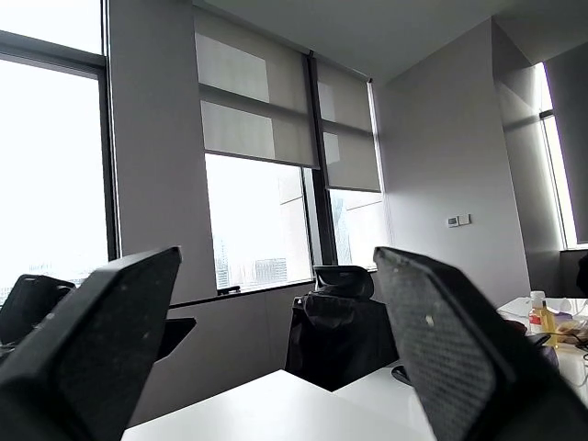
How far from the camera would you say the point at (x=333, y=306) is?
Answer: Estimated at 107.3cm.
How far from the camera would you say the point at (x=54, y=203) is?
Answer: Estimated at 127.2cm.
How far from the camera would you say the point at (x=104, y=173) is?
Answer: Estimated at 137.8cm.
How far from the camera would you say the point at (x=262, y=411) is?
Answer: Estimated at 73.7cm.
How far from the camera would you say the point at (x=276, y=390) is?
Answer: Estimated at 83.6cm.
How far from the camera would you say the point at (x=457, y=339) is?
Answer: Estimated at 6.0cm.
